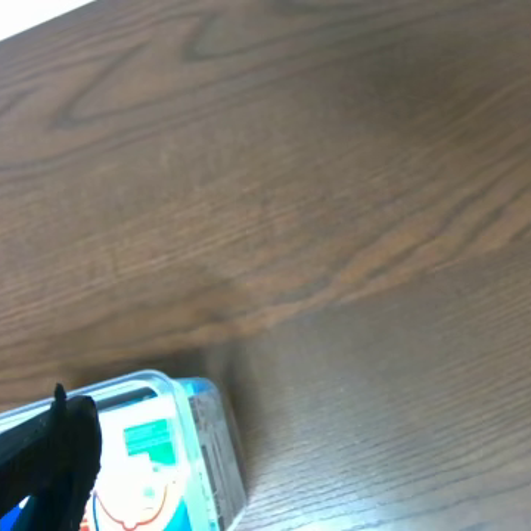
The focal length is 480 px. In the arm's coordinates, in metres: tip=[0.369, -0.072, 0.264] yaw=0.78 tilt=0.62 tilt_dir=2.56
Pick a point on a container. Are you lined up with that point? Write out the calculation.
Container: at (168, 484)
Going straight down, the gripper lands at: (391, 373)
Gap right in the picture ~ -0.151 m
Gap up in the picture ~ -0.074 m
Picture right, in the arm's axes = (cos(yaw), sin(yaw)) = (cos(0.78), sin(0.78)) = (0.711, 0.703)
Picture up, in the arm's axes = (-sin(yaw), cos(yaw)) = (-0.703, 0.711)
Move = gap right * picture right + gap up * picture up = -0.151 * (0.711, 0.703) + (-0.074) * (-0.703, 0.711) = (-0.055, -0.159) m
New position = tip + move = (0.369, -0.072) + (-0.055, -0.159) = (0.314, -0.231) m
Distance to move = sqrt((-0.055)**2 + (-0.159)**2) = 0.168 m
Lined up (within 0.02 m)? 0.168 >= 0.02, so no
